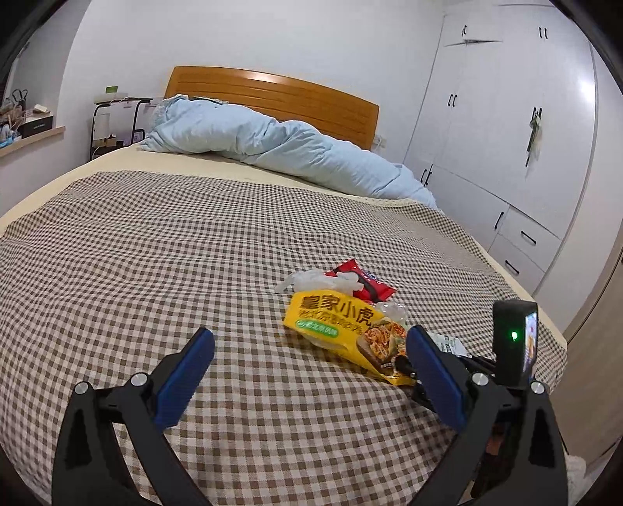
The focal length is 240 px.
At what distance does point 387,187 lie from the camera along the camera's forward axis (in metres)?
0.908

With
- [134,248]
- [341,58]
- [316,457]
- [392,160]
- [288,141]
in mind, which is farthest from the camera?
[392,160]

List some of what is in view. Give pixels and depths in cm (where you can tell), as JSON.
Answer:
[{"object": "small rack", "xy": [113, 125]}, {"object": "cluttered window ledge", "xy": [27, 129]}, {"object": "wooden headboard", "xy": [280, 93], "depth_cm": 151.2}, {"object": "rumpled light-blue duvet", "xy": [273, 144], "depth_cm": 87.0}]

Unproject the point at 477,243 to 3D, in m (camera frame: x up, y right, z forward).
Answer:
(0.078, 0.677, 0.788)

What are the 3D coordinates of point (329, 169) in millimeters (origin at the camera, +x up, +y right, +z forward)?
(353, 78, 853)

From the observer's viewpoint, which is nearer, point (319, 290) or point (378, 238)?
point (319, 290)

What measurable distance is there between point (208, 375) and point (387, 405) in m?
0.173

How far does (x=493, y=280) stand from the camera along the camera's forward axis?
1.910 ft

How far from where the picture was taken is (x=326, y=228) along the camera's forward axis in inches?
21.81

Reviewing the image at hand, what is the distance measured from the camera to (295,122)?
0.839m

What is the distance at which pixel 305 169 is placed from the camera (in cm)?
86.2

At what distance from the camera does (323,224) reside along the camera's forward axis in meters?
0.568

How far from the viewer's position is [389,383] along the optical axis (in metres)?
0.222

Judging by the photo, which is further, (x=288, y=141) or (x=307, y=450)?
(x=288, y=141)

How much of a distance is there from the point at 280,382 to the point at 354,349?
0.083m

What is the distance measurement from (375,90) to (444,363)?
90.26 inches

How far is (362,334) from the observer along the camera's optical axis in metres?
0.242

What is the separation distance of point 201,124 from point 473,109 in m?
1.837
